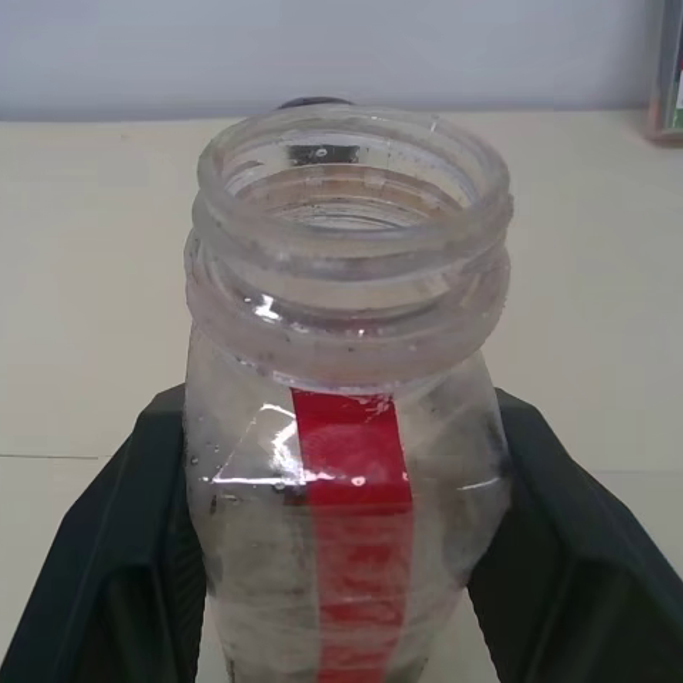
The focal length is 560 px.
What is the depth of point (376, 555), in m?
0.06
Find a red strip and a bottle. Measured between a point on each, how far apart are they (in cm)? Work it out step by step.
Red strip: pixel (357, 490), depth ≈ 5.8 cm
Bottle: pixel (298, 347), depth ≈ 6.0 cm
Difference across the image ≈ 1.6 cm
Depth difference = 6.0 − 5.8 = 0.2 cm
Distance = √(difference across the image² + depth difference²) = √(1.6² + 0.2²) = 1.6 cm
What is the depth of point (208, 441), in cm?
6.5
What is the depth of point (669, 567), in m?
0.06
